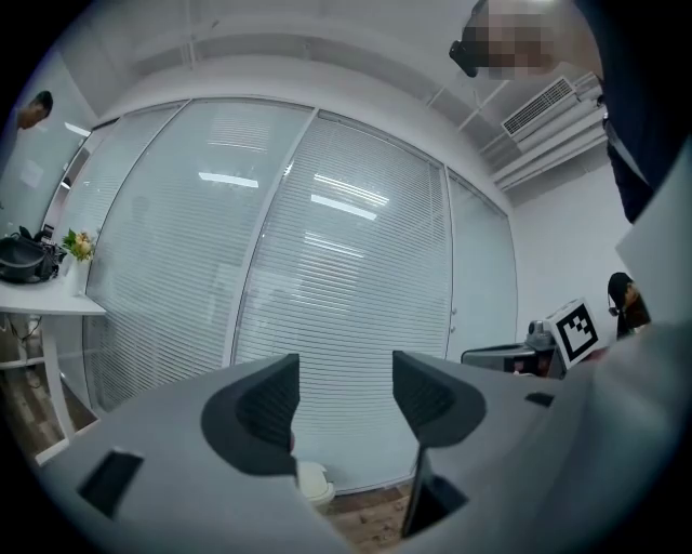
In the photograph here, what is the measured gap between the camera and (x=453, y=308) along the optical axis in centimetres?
80.7

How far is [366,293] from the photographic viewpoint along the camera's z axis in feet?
2.172

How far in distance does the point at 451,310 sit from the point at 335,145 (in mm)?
1083

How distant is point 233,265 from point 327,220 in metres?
0.403

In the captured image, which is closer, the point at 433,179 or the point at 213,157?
the point at 213,157

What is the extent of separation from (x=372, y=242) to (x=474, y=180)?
4.331 ft

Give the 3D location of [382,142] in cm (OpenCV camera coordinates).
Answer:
(22.5, -83.4, 83.2)

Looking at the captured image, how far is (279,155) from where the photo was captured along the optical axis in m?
0.621

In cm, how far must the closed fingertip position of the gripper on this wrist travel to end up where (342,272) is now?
53.9

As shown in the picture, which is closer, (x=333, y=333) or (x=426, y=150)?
(x=333, y=333)

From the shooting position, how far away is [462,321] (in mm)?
821

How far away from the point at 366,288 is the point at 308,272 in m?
0.240

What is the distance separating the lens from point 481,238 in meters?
1.010

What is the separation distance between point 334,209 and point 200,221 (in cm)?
54.8

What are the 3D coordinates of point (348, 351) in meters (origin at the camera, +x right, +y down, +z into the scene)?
(0.011, 0.293, 0.609)

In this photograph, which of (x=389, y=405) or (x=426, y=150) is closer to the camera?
(x=389, y=405)

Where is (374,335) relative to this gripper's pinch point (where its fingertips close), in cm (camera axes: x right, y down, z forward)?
(11.1, 19.3, 53.9)

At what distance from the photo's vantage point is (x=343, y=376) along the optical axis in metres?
0.590

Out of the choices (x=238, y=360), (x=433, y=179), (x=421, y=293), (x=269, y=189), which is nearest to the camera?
(x=238, y=360)

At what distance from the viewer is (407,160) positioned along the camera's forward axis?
869 millimetres

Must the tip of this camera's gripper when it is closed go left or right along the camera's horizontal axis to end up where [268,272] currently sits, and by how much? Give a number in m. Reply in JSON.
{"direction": "left", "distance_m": 0.287}

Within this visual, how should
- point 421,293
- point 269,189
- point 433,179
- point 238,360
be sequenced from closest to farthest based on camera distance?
point 238,360 → point 269,189 → point 421,293 → point 433,179

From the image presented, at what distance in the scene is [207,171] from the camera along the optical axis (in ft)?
1.675

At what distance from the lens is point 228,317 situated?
1.602 ft

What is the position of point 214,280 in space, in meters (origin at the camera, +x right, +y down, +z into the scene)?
(-0.465, 0.014, 0.489)

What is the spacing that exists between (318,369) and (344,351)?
122 millimetres

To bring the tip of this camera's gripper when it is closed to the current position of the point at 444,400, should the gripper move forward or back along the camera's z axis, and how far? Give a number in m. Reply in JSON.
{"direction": "back", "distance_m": 0.061}
